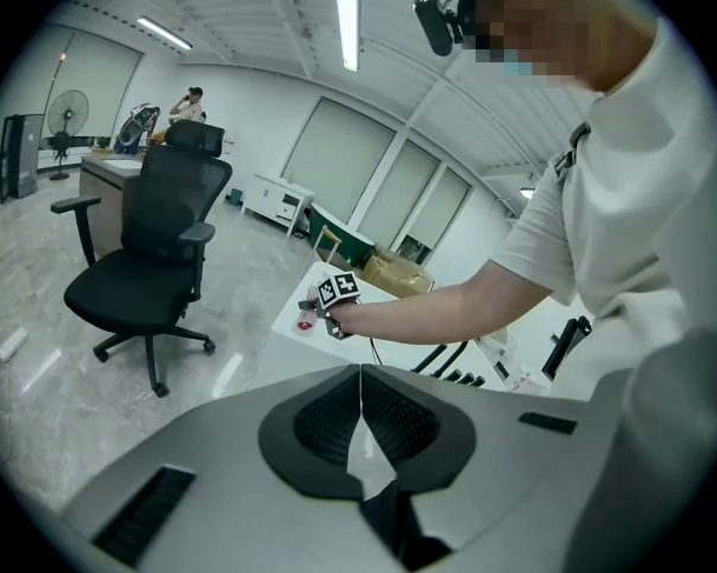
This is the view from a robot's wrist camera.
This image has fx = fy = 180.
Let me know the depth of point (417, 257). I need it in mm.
Measured from the camera, point (417, 257) is 3557 millimetres away.

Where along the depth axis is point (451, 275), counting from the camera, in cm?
The camera is separated from point (451, 275) by 361.6 centimetres.

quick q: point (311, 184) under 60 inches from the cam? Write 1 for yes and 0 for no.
0

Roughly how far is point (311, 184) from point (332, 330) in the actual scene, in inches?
The distance from point (311, 184) to point (332, 330) is 128.8 inches.

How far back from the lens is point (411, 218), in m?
Point (411, 218) sits 3.186 metres from the camera.

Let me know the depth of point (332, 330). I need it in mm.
Looking through the camera, point (332, 330) is about 447 millimetres away.

